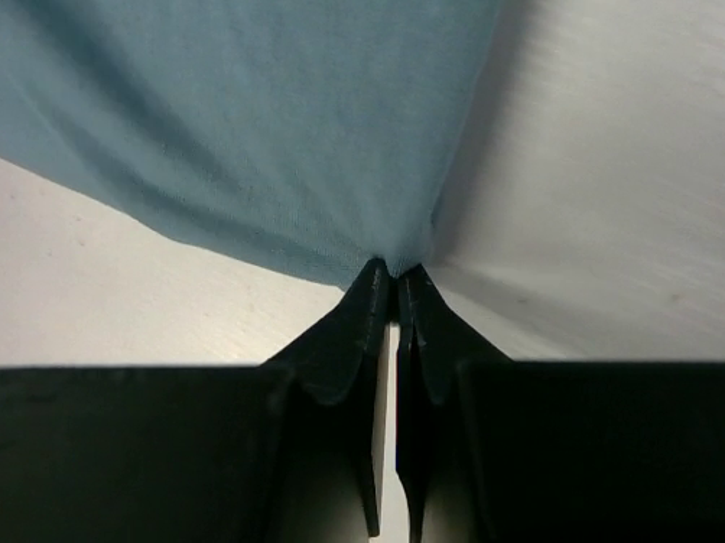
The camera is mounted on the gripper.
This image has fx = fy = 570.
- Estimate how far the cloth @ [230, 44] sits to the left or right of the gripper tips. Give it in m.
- 0.04 meters left
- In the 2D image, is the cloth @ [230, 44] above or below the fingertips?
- above
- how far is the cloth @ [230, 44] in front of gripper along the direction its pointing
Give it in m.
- 0.05 meters
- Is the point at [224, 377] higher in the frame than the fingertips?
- no
